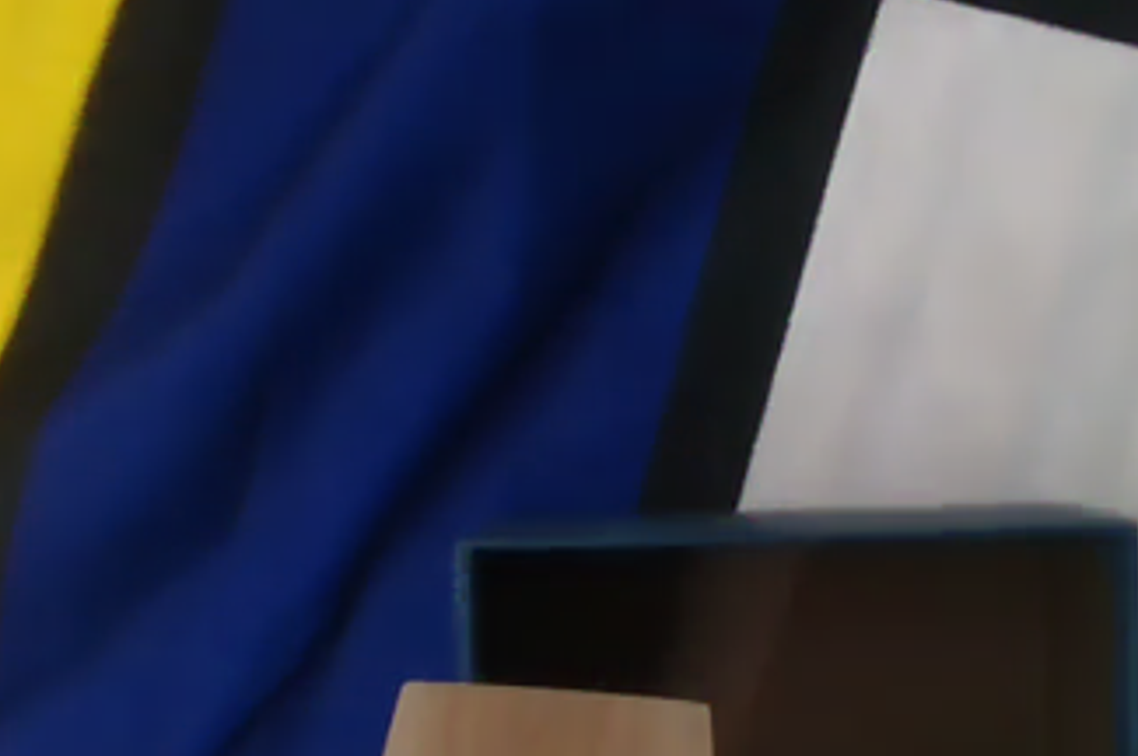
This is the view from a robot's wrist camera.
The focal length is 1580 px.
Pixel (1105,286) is 0 millimetres above the bed.
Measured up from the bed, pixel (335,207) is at 18 millimetres.
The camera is 403 millimetres above the bed.
